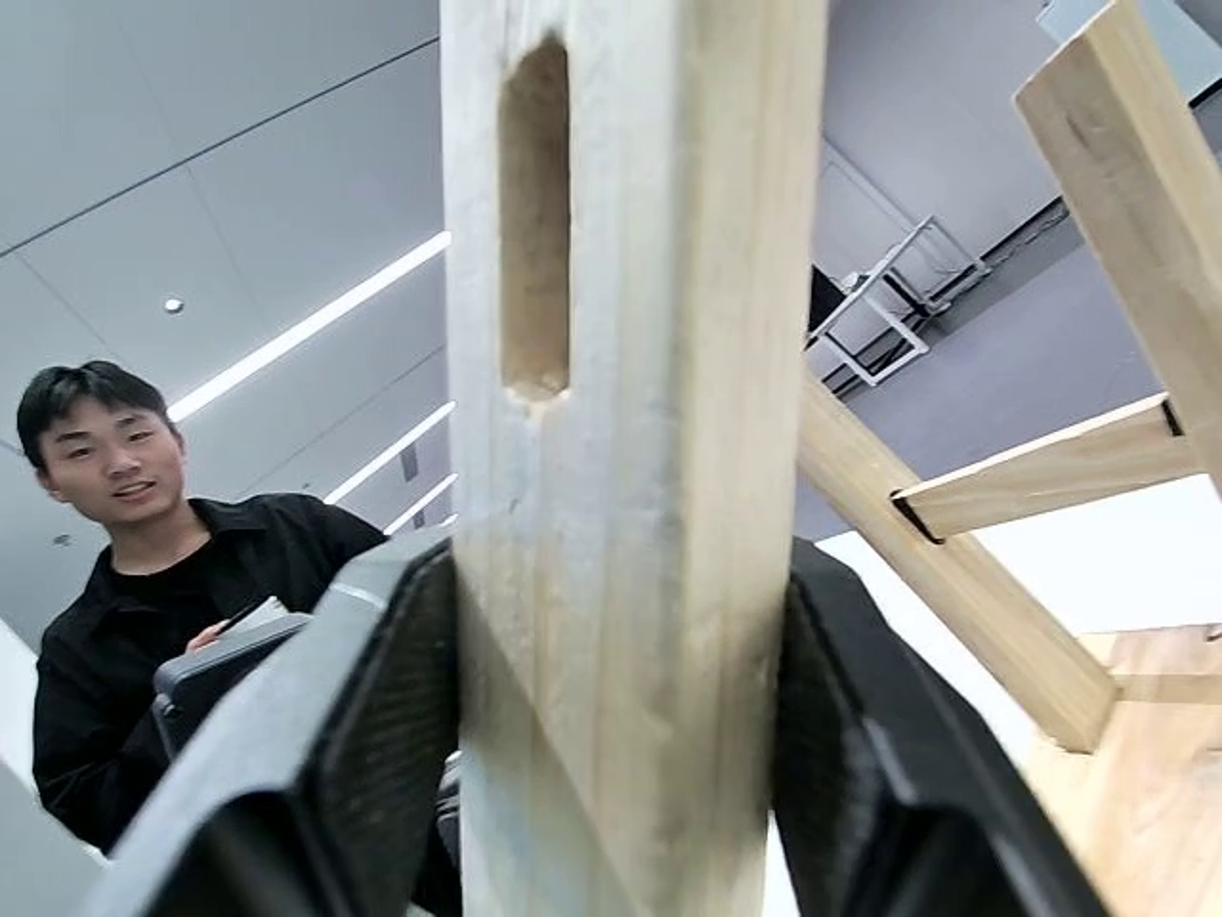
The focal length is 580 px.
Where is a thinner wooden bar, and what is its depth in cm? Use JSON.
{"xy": [634, 138], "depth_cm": 5.6}
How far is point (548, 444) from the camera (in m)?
0.065
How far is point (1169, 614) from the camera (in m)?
0.277
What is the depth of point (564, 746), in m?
0.068
